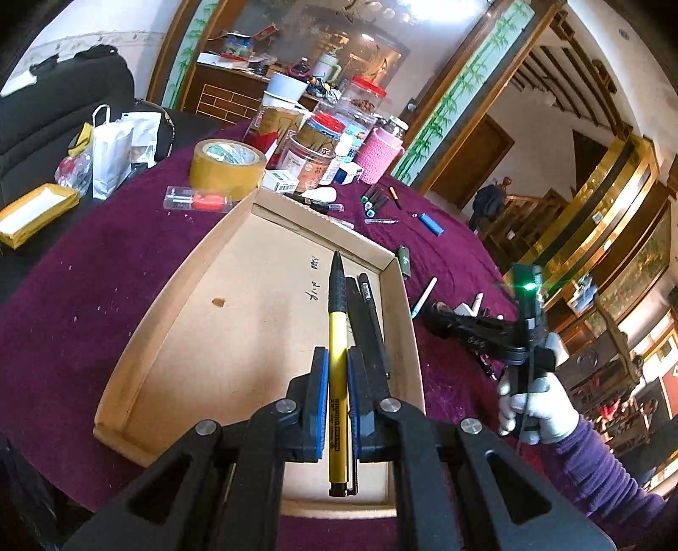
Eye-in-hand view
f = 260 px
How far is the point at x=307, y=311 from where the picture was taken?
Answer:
9.8 inches
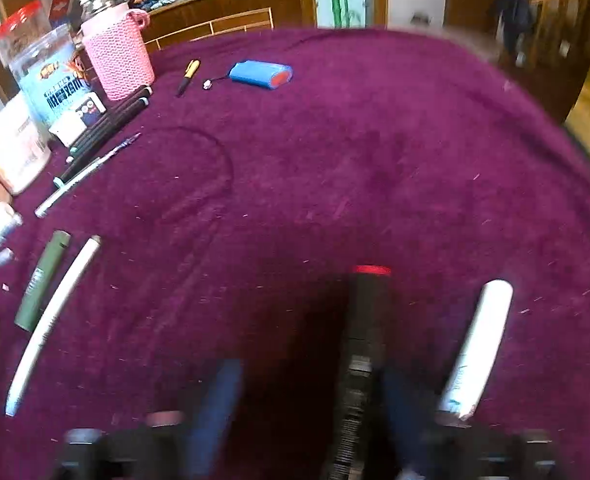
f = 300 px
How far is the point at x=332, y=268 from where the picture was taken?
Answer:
5.9 inches
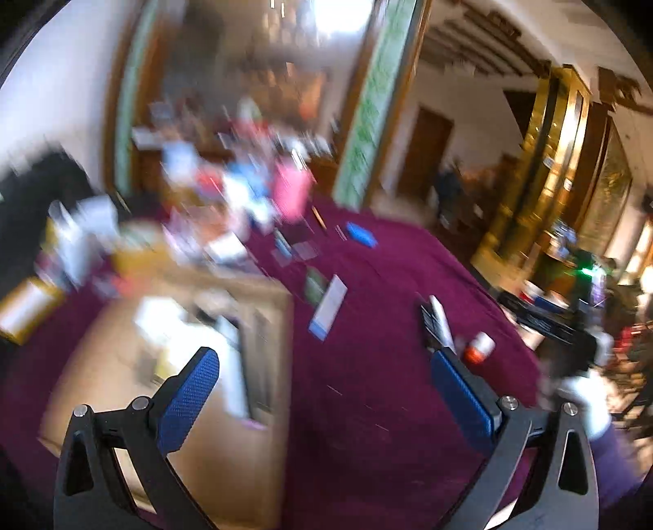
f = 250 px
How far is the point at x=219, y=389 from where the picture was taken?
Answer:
9.1 inches
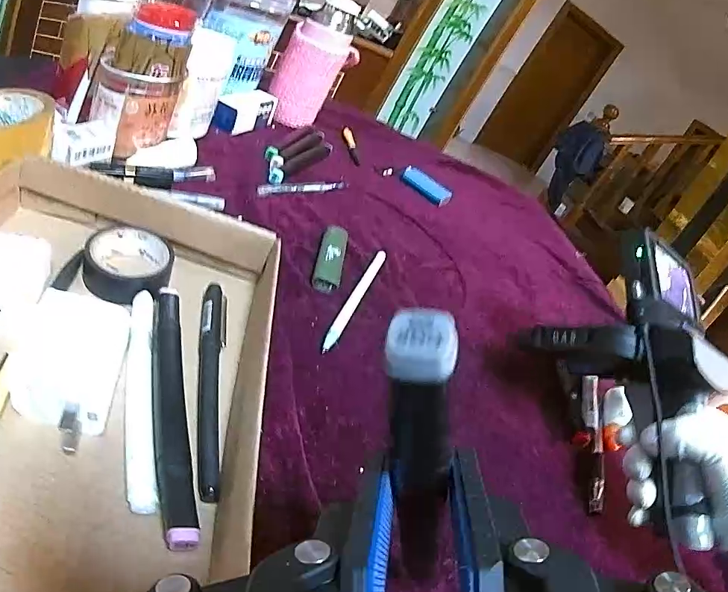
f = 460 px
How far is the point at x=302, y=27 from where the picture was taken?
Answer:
20.3 inches
